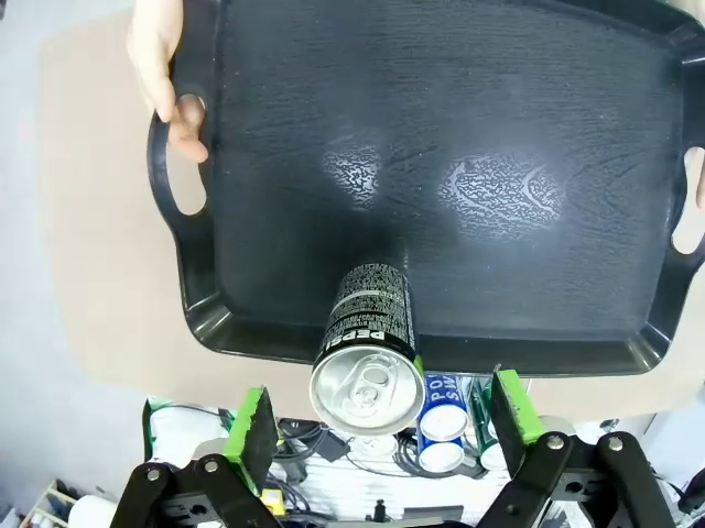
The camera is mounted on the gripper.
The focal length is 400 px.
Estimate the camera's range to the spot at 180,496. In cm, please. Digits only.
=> 9.5
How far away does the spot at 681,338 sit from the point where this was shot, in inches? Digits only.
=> 19.4
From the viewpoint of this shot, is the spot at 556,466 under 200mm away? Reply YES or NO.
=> YES
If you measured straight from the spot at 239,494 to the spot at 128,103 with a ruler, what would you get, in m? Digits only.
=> 0.504
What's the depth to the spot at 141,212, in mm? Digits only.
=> 481
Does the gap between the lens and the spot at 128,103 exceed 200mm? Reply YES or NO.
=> YES
